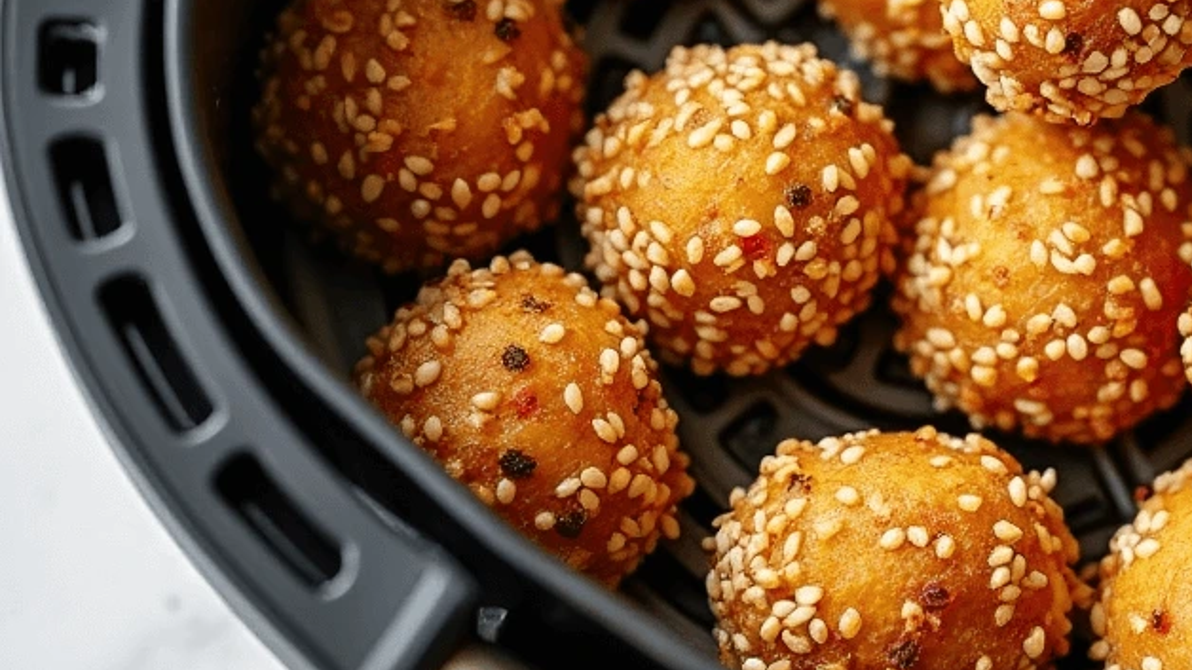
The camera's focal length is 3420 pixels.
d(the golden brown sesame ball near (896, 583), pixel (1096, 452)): 6 cm
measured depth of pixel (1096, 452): 48 cm
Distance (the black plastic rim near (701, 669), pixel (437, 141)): 10 cm
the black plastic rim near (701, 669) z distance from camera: 38 cm
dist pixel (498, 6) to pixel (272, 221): 4 cm
